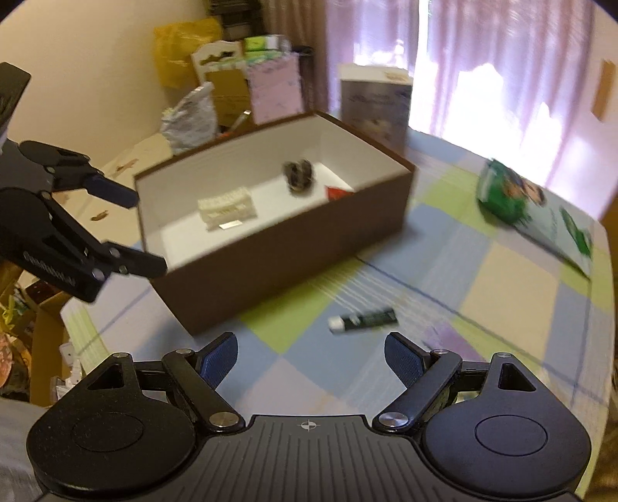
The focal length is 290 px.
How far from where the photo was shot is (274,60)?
42.02 inches

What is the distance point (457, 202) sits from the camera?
0.47m

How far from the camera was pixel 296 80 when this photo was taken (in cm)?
127.6

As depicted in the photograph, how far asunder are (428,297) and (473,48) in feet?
4.45

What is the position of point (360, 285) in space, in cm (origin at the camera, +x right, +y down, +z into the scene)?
(6.7, 2.4, 37.2)

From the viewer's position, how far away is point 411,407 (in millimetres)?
62

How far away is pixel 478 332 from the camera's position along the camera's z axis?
0.32 meters

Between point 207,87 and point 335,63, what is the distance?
846 millimetres

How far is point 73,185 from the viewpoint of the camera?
168mm

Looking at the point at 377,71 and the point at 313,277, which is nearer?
the point at 313,277

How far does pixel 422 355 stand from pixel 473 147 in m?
1.60

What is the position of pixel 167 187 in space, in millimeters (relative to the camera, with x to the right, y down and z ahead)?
(-232, -131, 421)

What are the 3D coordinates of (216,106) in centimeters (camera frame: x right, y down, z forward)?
(-43.5, -75.6, 115.7)

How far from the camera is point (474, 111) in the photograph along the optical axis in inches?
44.42

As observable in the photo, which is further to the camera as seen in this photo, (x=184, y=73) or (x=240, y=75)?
(x=184, y=73)

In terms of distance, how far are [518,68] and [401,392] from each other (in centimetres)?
144.7

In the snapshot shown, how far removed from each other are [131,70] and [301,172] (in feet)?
4.74

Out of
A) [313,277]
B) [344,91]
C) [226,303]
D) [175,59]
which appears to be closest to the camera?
[226,303]

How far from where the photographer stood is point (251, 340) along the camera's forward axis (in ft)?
1.08

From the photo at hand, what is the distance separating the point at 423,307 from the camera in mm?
345

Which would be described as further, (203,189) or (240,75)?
(240,75)

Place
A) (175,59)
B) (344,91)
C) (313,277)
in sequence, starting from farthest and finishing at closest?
(175,59) > (344,91) > (313,277)

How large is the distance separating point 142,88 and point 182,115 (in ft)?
1.89
